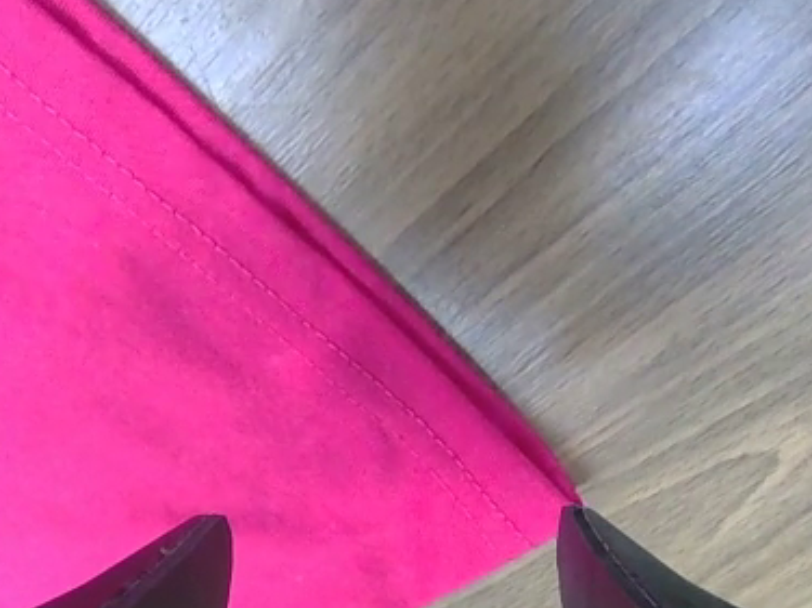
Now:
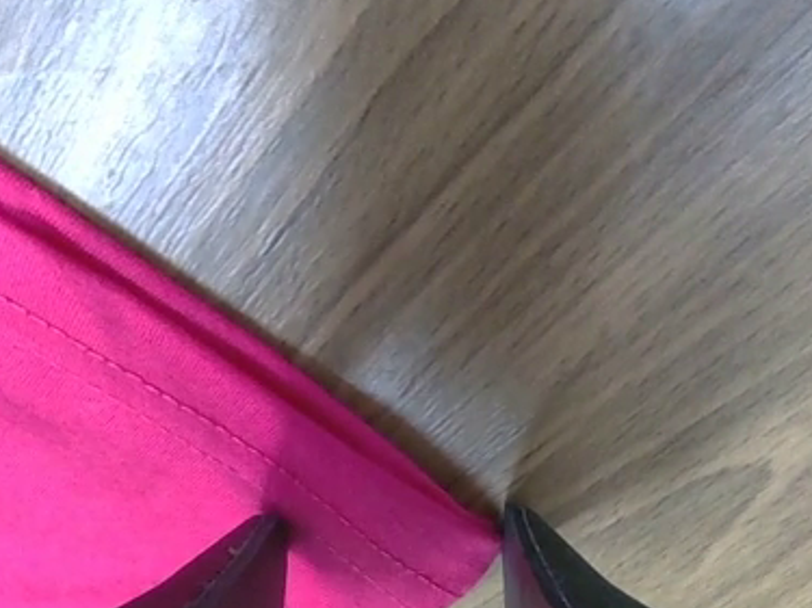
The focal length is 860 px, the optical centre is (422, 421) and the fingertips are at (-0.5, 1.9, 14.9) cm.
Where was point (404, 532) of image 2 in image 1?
[501, 479]
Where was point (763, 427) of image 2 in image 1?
[777, 423]
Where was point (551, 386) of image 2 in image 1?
[626, 376]
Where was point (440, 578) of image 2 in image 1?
[523, 526]
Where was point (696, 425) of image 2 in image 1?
[729, 416]
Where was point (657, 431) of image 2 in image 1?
[700, 419]
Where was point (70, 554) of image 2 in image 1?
[215, 487]
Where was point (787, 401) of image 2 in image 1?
[796, 404]
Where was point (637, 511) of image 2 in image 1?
[675, 485]
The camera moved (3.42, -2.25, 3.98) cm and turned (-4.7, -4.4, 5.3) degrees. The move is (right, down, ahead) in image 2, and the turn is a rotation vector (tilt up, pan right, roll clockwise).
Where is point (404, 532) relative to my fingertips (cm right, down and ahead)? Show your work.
Match in image 1: (501, 479)
Lens distortion: small
Corrected for the turn = (501, 479) rotated by (4.7, 4.4, -5.3) degrees = (570, 398)
Shift in x = 570 - 404 = 166 px
Pixels from centre = 570 - 422 = 148 px
Depth = (focal length * move right - pixels from centre * move ahead) / shift = (860 * 3.42 - 148 * 3.98) / 166 = (2941.2 - 589.04) / 166 = 2352.16 / 166 = 14.2 cm
Right of the camera = (x - centre x) * depth / focal length = (404 - 422) * 14.2 / 860 = -0.3 cm
Down from the camera = (y - centre y) * depth / focal length = (532 - 421) * 14.2 / 860 = 1.8 cm
Offset = (right, down, depth) - fingertips = (-0.3, 1.8, 14.2) - (-0.5, 1.9, 14.9) = (0.2, -0.1, -0.7) cm
Is that point where the fingertips would close? yes
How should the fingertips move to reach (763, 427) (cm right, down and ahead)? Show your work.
Match in image 1: (777, 423)
Lens distortion: small
Corrected for the turn = (777, 423) rotated by (4.7, 4.4, -5.3) degrees = (854, 314)
Shift in y = 314 - 427 = -113 px
Pixels from centre = 314 - 421 = -107 px
Depth = (focal length * move down - pixels from centre * move ahead) / shift = (860 * (-2.25) - (-107) * 3.98) / (-113) = (-1935 - (-425.86)) / (-113) = -1509.14 / (-113) = 13.4 cm
Right of the camera = (x - centre x) * depth / focal length = (763 - 422) * 13.4 / 860 = 5.3 cm
Down from the camera = (y - centre y) * depth / focal length = (427 - 421) * 13.4 / 860 = 0.1 cm
Offset = (right, down, depth) - fingertips = (5.3, 0.1, 13.4) - (-0.5, 1.9, 14.9) = (5.8, -1.8, -1.5) cm
Is that point where the fingertips would close? no
